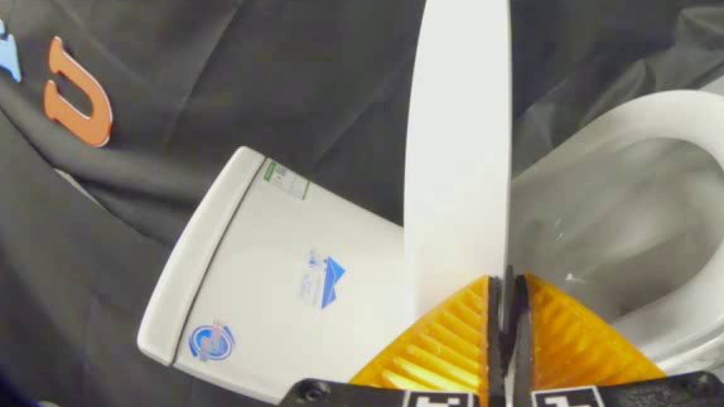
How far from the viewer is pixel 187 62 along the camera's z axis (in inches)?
36.37

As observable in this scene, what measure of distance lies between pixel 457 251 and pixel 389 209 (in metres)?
1.112

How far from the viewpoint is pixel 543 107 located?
3.171 ft

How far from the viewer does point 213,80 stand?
3.142 ft

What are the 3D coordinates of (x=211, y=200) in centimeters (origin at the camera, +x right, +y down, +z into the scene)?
(-18.9, 0.7, 47.8)

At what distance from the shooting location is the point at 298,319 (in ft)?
1.452

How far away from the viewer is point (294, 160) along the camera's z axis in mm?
1134

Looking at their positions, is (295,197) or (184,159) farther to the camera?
(184,159)

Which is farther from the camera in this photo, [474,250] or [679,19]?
[679,19]

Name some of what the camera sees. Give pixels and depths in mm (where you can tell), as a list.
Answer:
- cistern [280, 276]: 470 mm
- white toilet lid [457, 125]
- open bowl [621, 224]

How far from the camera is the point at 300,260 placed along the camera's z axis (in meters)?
0.503

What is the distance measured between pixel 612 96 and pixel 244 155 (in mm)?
924

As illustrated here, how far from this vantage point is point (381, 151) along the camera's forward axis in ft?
3.603

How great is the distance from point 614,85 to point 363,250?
83.8cm

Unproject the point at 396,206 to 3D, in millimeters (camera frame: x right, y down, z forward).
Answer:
(104, 8, 1236)

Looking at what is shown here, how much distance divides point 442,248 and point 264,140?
101.8 centimetres

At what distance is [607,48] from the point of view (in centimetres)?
79.8

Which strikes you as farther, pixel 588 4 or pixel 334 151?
pixel 334 151
